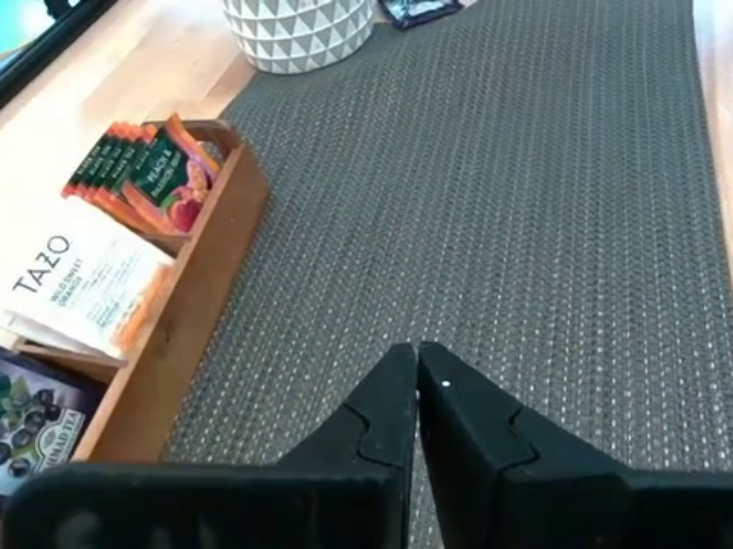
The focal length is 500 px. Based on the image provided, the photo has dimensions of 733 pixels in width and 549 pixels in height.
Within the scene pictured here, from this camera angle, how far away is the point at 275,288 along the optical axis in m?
0.32

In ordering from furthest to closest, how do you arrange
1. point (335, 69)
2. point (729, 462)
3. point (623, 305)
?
point (335, 69)
point (623, 305)
point (729, 462)

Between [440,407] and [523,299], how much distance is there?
216 millimetres

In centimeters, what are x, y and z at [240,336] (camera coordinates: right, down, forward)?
(-7.7, 3.8, 29.8)

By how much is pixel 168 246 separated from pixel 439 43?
1.019ft

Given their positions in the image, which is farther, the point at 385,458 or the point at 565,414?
the point at 565,414

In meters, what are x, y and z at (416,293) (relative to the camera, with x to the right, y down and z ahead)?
(0.029, 0.012, 0.297)

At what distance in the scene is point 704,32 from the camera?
1.313 ft

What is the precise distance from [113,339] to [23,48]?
1.702 ft

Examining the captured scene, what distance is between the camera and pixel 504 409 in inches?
2.90

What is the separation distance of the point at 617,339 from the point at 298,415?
174mm

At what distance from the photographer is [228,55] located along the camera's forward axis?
1.663 feet

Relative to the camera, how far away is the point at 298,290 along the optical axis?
0.31 meters

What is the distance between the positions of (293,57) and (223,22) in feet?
0.57

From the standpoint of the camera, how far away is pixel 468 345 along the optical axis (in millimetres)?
273

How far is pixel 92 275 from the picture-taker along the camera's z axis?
0.832ft

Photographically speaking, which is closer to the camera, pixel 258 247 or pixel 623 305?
pixel 623 305

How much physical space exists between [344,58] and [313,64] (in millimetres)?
31

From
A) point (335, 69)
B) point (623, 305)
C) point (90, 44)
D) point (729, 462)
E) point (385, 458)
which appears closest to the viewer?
point (385, 458)

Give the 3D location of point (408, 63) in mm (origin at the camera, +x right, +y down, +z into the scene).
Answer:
(37, -187, 438)

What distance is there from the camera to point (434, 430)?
3.42 inches

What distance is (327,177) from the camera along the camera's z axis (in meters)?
0.37

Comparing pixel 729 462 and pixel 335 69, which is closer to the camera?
pixel 729 462
